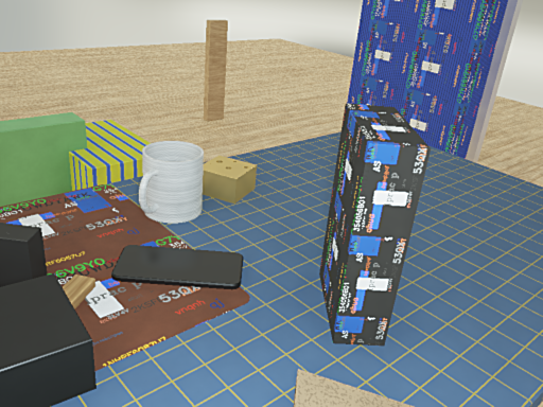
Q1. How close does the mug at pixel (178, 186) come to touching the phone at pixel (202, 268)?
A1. 0.061m

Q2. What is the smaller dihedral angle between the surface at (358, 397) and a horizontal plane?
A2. 13 degrees

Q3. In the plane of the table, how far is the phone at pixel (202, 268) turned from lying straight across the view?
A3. 0 degrees

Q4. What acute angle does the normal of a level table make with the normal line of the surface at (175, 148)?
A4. 90 degrees

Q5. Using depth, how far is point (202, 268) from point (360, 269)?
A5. 0.224m

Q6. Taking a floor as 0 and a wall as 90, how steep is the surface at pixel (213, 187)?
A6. 90 degrees

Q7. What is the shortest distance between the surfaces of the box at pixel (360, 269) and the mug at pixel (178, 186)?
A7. 0.221m

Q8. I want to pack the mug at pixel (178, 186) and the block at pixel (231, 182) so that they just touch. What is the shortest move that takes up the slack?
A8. 0.029m

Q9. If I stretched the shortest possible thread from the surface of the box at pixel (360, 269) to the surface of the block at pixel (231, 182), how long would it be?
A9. 0.226m

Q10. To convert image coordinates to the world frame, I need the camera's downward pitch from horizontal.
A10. 26 degrees

